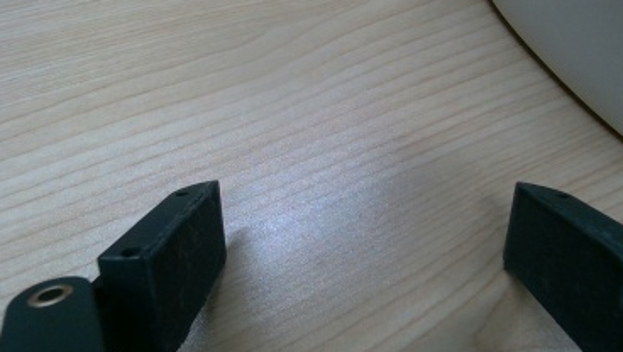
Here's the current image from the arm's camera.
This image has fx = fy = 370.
(1) Depth reading at pixel (491,229) (mm)?
Solution: 104mm
(2) Is the camera more than 200mm away from pixel (229,141)? Answer yes or no.
Solution: no
(3) I'm checking: pixel (124,202) further than 55mm from the camera? Answer yes or no.
Solution: yes
(4) Would you say pixel (303,281) sits under 60mm away from the camera? Answer yes or no.
Solution: no
(5) Where along the depth axis is pixel (415,273), counting from the camera (mm)?
Solution: 98mm
(6) Now find how far pixel (491,229) is from pixel (229,141). In mm, please.
Solution: 85mm
(7) What's farther from the viewpoint: pixel (298,80) or pixel (510,258)?
Solution: pixel (298,80)
